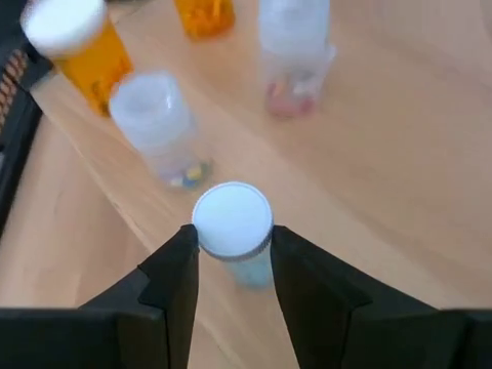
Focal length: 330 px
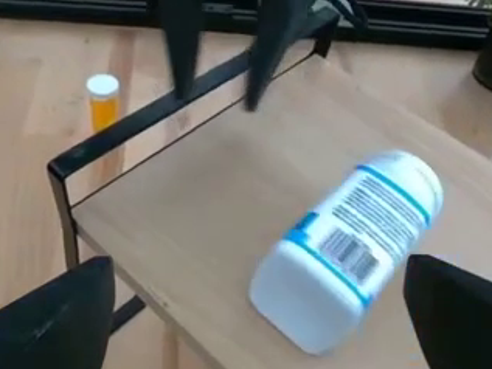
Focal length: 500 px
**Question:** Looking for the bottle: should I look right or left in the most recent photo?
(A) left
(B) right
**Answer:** B

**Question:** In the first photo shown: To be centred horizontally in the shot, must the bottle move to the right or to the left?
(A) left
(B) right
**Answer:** B

